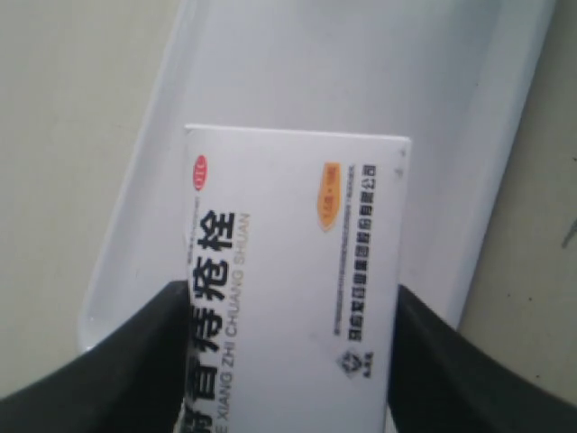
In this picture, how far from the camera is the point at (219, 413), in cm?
6.2
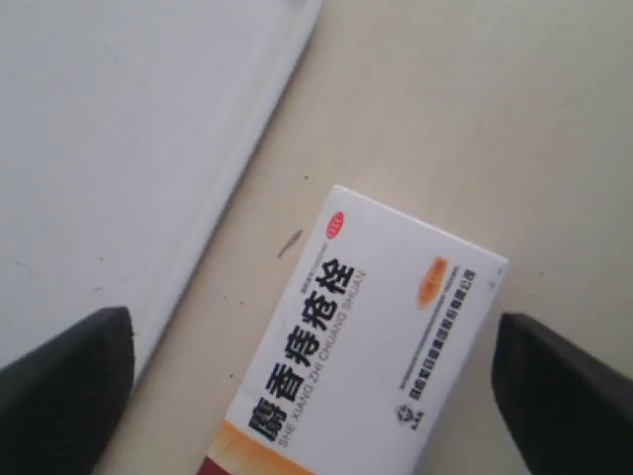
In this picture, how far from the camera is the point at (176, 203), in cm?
19.5
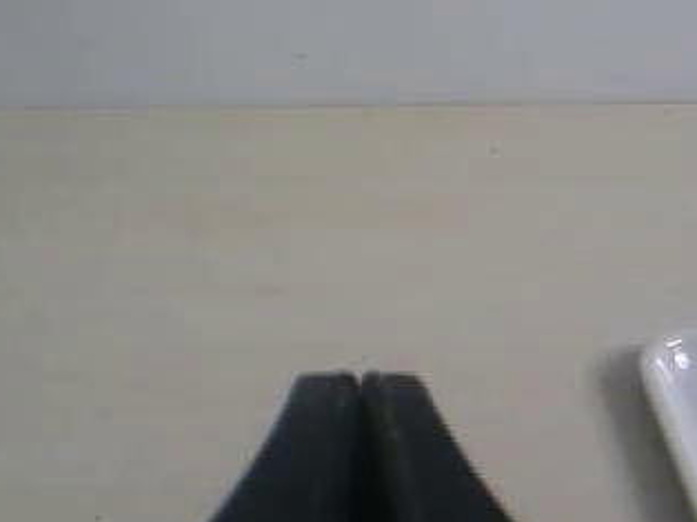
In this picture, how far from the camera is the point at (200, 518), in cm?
39.2
